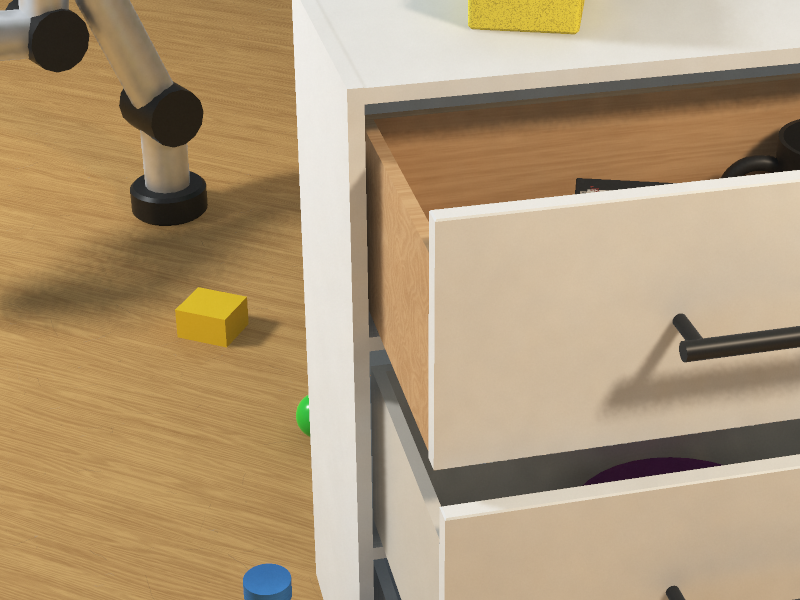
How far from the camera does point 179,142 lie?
5.822 feet

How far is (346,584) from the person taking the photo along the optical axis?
3.630 ft

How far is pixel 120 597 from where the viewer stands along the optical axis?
4.109 ft

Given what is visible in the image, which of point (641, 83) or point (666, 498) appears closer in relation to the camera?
point (666, 498)

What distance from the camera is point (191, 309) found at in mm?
1583

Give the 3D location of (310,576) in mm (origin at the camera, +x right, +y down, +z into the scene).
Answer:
(-73, 225, 1273)

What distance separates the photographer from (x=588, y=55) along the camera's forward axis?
91.2 cm

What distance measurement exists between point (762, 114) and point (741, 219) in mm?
218

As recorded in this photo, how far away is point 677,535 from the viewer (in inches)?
33.82

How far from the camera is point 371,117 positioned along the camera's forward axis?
937 millimetres

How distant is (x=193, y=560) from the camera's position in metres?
1.292

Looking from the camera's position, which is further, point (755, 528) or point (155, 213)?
point (155, 213)

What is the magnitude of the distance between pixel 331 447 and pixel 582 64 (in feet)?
1.136

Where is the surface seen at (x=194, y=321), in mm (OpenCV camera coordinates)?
(-207, 22, 1581)

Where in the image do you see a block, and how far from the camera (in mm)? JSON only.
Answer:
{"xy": [212, 317], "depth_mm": 1570}

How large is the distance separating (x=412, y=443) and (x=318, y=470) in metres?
0.271

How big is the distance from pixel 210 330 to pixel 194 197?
0.279 metres

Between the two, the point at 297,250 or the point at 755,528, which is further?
the point at 297,250
